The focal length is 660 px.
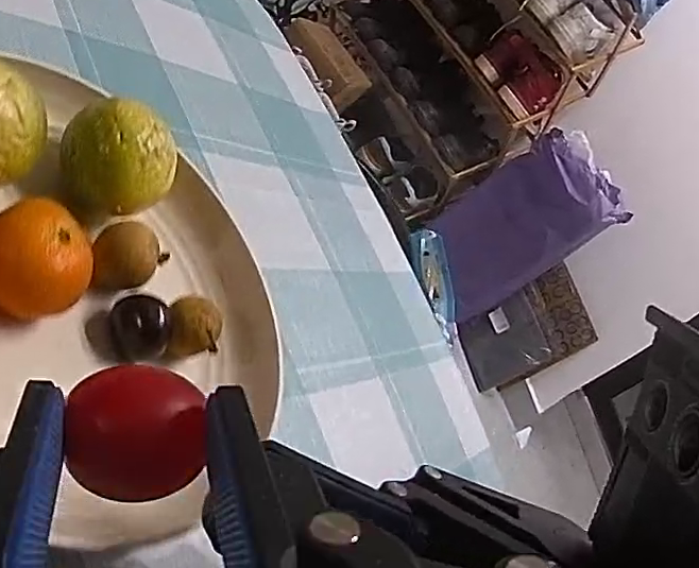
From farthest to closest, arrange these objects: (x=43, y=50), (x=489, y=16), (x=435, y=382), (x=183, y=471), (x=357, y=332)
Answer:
(x=489, y=16)
(x=435, y=382)
(x=357, y=332)
(x=43, y=50)
(x=183, y=471)

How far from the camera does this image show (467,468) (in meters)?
0.518

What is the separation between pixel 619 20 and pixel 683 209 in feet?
2.059

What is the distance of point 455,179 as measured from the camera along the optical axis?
2.051 metres

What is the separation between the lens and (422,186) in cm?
212.1

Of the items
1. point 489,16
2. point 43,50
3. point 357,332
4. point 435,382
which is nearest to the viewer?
point 43,50

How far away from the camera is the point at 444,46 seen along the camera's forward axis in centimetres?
220.0

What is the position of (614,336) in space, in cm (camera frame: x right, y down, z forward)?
(92.6, 18.5, 211.3)

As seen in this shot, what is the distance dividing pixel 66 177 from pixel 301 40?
190.8cm

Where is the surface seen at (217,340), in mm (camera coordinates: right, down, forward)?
(-61, 26, 298)

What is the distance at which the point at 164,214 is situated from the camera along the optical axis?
0.341 meters

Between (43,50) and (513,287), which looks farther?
(513,287)

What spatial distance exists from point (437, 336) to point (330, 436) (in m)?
0.227

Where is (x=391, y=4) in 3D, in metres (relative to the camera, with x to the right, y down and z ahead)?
(0.201, -0.998, 2.248)

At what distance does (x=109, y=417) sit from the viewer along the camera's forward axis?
0.418 feet

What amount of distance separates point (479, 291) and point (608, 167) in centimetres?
62.7

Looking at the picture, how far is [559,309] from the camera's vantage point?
2113mm

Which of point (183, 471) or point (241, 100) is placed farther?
point (241, 100)

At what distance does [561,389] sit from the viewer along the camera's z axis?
7.267ft

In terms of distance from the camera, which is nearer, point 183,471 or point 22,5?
point 183,471

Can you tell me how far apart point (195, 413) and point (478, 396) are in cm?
206.9

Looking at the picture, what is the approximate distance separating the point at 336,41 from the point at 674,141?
3.965 feet

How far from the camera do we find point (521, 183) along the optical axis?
6.185 feet
